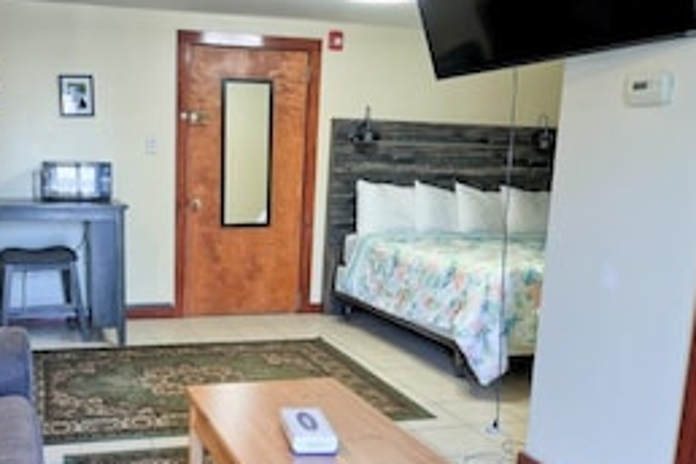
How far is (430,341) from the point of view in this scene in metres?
4.67

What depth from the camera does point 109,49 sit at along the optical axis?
186 inches

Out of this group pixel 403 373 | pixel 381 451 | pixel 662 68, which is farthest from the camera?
pixel 403 373

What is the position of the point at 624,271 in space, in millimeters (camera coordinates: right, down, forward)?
(844, 135, 2505)

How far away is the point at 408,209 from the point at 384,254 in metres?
0.70

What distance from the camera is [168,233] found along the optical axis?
5.05 m

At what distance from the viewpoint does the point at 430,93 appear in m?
5.73

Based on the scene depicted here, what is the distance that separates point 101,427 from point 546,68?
14.7ft

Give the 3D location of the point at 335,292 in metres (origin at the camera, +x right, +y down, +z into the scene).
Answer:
(-0.12, 0.45, 5.38)

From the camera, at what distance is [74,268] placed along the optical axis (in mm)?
4666

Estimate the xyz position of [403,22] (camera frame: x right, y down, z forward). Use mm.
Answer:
(333, -1446, 5395)

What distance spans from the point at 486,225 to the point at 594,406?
2.90 meters

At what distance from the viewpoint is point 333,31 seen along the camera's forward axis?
5.35 meters

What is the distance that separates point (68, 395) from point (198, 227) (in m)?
2.01

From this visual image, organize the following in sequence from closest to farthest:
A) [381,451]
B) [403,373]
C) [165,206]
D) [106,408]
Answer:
[381,451] < [106,408] < [403,373] < [165,206]

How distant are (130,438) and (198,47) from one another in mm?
2981

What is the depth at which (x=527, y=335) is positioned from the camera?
152 inches

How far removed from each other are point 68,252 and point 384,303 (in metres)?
2.00

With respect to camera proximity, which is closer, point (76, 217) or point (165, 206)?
point (76, 217)

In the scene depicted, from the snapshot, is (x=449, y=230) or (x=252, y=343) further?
(x=449, y=230)

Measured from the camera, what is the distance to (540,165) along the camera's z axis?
597 cm

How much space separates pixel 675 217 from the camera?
2.34 metres

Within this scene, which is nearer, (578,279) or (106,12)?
(578,279)
